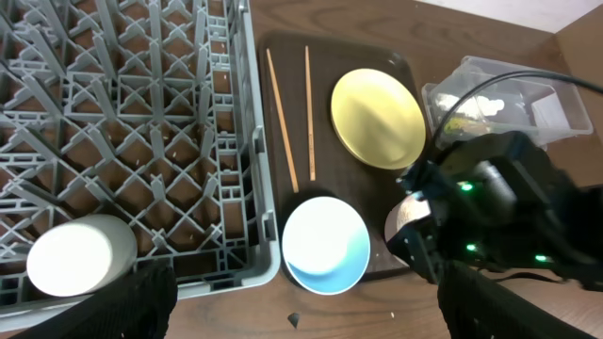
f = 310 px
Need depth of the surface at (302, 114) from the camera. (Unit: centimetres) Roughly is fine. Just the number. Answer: 48
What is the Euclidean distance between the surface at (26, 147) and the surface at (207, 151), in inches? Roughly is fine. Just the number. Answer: 7
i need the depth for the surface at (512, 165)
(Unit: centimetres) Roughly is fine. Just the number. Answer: 22
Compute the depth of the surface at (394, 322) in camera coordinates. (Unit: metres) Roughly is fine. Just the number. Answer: 0.44
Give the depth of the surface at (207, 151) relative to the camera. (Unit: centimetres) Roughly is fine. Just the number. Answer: 39
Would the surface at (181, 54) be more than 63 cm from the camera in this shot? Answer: No
